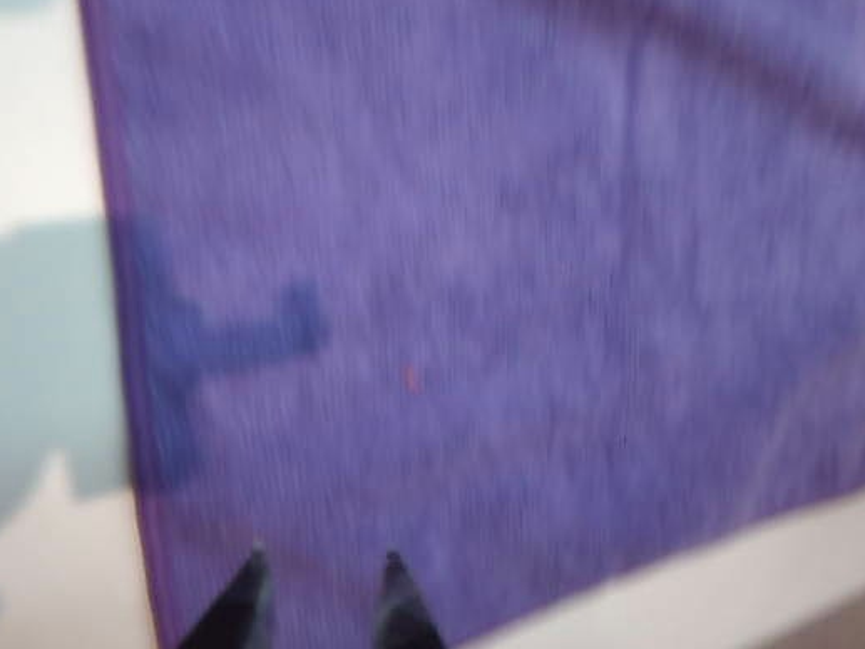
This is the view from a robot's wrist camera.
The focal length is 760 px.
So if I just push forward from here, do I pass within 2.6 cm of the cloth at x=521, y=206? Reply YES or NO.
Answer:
NO.
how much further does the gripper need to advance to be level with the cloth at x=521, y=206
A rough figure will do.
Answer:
Approx. 13 cm.
